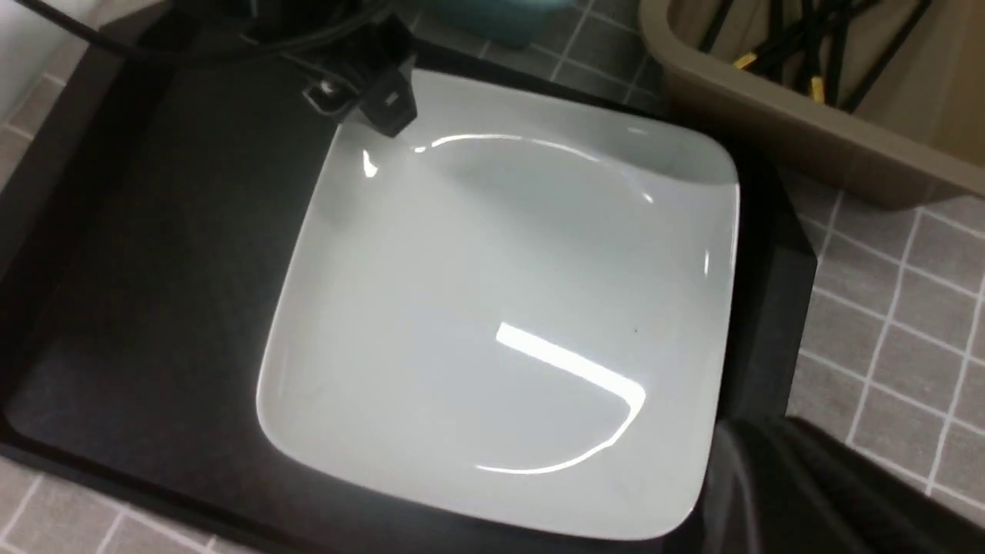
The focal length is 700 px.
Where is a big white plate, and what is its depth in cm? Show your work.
Location: (490, 374)
Endpoints: (292, 259), (723, 353)
Apparent size = √((723 - 292)² + (353 - 259)²) = 441 px
Physical size ≈ 24.6 cm
Depth = focal length × physical size / apparent size = 700 × 24.6 / 441 = 39.0 cm
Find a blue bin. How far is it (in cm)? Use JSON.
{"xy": [494, 24], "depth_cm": 42.8}
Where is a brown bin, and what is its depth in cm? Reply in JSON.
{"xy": [904, 147], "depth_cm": 34.5}
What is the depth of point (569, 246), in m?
0.410
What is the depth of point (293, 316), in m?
0.388
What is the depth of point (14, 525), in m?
0.359
